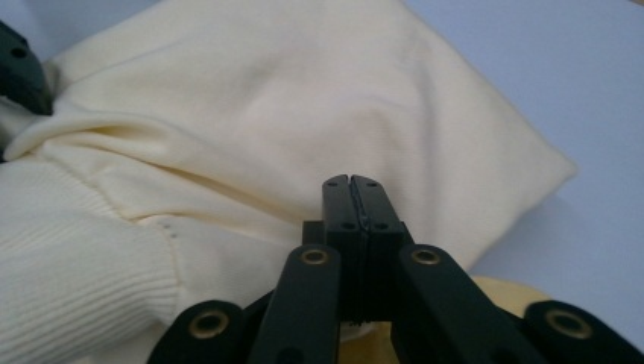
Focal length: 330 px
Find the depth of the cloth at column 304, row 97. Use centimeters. ~10.5 cm.
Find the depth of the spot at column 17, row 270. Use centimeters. ~6.3 cm.
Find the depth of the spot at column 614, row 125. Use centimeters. ~18.8 cm.
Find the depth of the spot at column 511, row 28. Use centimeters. ~24.9 cm.
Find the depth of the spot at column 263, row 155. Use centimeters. ~9.4 cm.
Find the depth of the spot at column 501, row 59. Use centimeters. ~22.1 cm.
